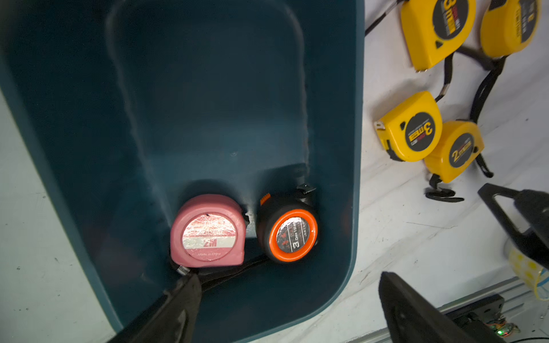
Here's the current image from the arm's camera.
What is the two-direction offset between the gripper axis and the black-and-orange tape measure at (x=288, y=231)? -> right 0.5 centimeters / down 2.1 centimeters
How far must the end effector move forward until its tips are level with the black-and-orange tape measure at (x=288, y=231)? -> approx. 5.4 centimeters
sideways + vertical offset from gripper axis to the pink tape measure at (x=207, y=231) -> left 5.9 centimeters / down 2.1 centimeters
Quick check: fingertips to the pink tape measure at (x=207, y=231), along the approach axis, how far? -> approx. 5.4 centimeters
